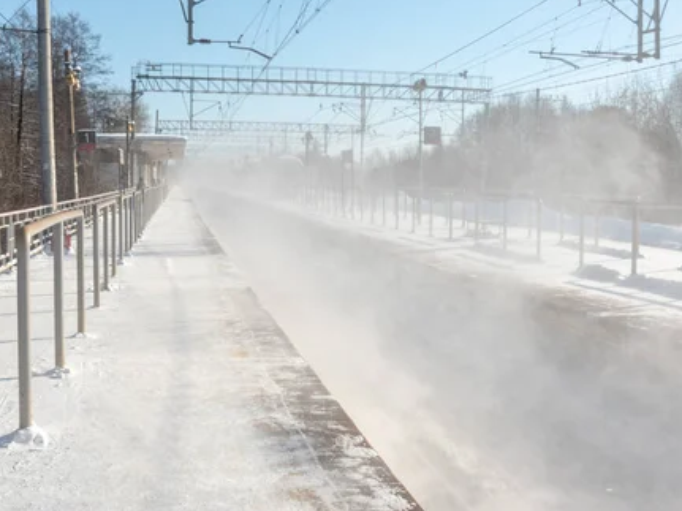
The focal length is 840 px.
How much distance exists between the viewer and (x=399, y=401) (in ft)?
28.1

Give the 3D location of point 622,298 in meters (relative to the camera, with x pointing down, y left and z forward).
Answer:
(0.60, -3.96, 11.89)

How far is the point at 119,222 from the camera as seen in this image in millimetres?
15046

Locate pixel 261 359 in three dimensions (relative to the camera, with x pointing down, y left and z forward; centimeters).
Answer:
(85, 65, 681)

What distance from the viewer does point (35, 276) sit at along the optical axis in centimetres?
1320

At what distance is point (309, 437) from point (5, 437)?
1.64 m

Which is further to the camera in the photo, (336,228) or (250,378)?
(336,228)

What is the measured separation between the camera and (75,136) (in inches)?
1008

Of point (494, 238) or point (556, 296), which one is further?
point (494, 238)

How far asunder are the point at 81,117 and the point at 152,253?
3156 centimetres

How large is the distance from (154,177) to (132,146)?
26629mm

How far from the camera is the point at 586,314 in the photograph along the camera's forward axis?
1070 cm

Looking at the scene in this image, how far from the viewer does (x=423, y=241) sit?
24003 mm

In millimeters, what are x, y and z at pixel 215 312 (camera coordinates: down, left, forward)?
(642, 1410, 9410)

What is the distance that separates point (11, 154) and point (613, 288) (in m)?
32.7

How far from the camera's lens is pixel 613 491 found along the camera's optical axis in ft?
19.7

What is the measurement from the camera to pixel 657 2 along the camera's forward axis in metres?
15.8

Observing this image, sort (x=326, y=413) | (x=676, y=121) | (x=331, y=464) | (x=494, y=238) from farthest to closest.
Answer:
(x=676, y=121) > (x=494, y=238) > (x=326, y=413) > (x=331, y=464)

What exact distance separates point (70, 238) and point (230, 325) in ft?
38.2

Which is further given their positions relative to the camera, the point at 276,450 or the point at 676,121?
the point at 676,121

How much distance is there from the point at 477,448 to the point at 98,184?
4696 centimetres

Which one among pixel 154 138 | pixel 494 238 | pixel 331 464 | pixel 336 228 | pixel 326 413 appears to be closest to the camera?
pixel 331 464

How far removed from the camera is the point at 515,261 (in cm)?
1757
